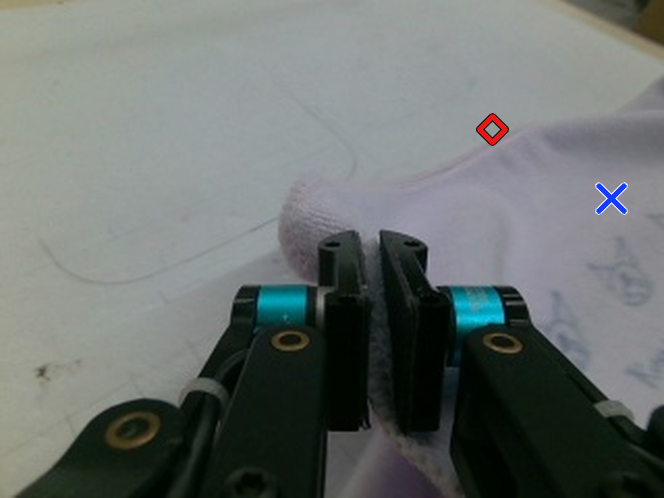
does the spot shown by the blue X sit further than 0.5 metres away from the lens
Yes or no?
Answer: No.
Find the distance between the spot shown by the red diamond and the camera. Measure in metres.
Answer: About 0.269 metres.
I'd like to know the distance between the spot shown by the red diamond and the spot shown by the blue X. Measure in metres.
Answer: About 0.076 metres.
